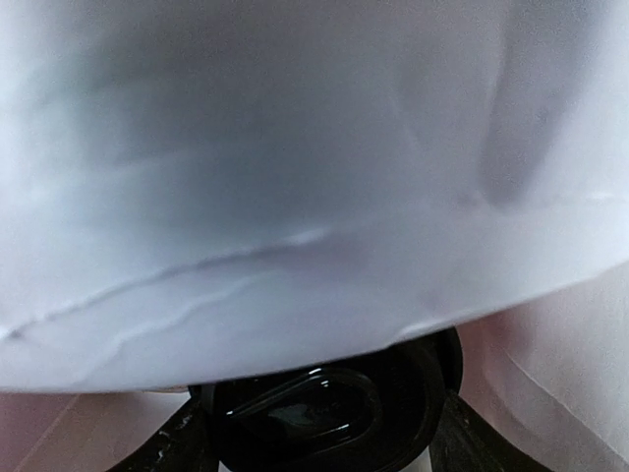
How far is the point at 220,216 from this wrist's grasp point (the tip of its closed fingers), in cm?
7.7

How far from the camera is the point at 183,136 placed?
0.11m

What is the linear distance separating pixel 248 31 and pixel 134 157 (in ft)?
0.21

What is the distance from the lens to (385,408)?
0.08 meters

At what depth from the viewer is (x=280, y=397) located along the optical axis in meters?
0.08

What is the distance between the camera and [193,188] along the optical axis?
11.7 centimetres

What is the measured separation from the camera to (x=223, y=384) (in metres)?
0.08

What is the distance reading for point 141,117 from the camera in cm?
10.7

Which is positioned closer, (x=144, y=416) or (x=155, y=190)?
(x=155, y=190)

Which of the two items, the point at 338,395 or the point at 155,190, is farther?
the point at 155,190

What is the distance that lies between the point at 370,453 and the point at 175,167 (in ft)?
0.38

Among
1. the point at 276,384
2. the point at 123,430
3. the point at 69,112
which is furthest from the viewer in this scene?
the point at 123,430

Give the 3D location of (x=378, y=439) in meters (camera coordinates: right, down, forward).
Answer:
(0.017, 0.058, 0.081)

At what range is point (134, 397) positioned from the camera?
18.8 centimetres

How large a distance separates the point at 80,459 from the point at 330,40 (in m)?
0.30

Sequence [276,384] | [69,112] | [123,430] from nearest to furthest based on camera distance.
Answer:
1. [276,384]
2. [69,112]
3. [123,430]

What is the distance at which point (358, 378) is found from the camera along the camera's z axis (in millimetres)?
79

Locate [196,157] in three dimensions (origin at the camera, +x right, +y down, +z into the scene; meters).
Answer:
(-0.045, -0.028, 0.115)

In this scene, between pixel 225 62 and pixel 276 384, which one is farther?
pixel 225 62

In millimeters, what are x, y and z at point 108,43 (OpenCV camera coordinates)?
(-80, -72, 95)

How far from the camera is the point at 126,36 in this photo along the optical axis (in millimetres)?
96

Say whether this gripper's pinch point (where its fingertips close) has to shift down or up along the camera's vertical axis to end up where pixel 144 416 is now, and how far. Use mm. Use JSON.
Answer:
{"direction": "down", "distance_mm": 70}

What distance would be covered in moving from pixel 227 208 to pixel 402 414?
91 mm

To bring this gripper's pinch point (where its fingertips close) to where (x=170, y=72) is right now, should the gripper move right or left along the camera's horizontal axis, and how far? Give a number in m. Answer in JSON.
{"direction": "left", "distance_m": 0.056}

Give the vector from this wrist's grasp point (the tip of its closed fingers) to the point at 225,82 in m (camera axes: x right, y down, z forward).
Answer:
(-0.035, -0.109, 0.016)

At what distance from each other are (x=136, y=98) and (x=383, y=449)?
0.14 m

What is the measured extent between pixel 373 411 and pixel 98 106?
0.460 ft
